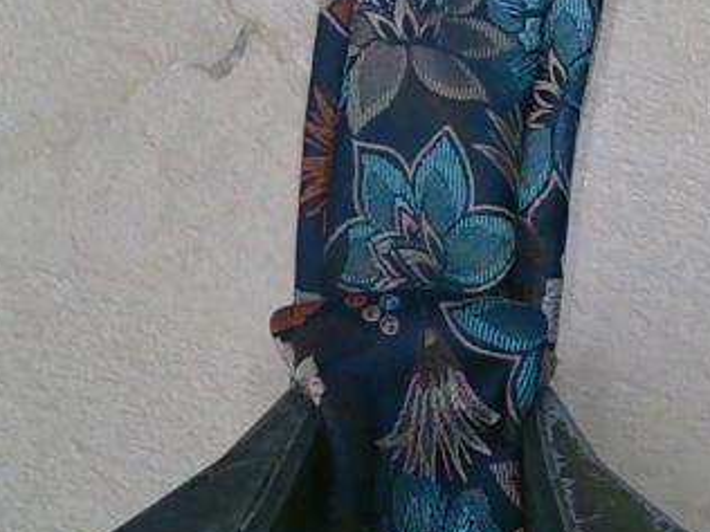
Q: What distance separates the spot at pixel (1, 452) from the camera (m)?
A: 0.170
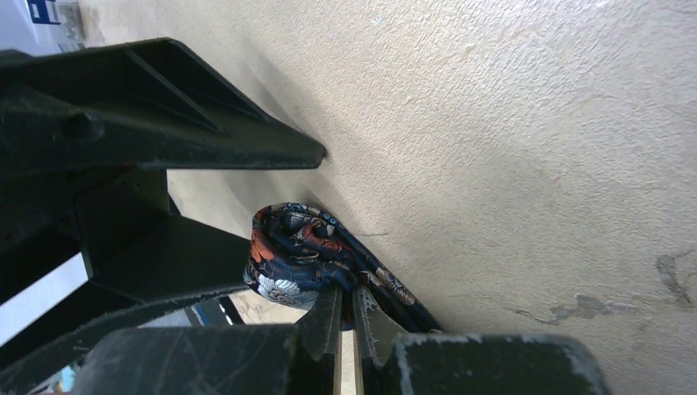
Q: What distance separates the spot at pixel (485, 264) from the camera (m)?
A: 0.109
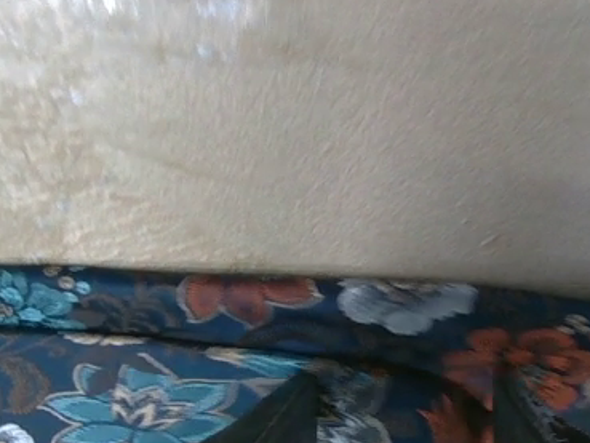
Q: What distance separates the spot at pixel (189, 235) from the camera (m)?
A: 0.141
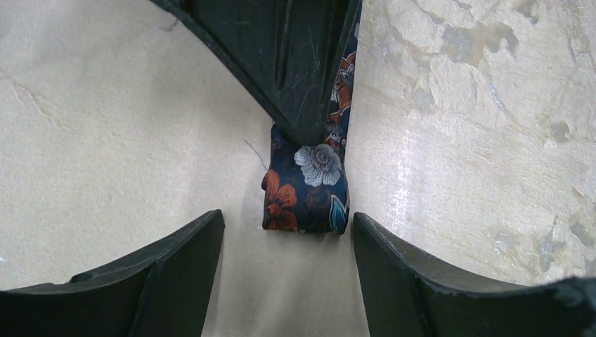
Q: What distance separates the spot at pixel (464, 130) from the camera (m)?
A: 0.170
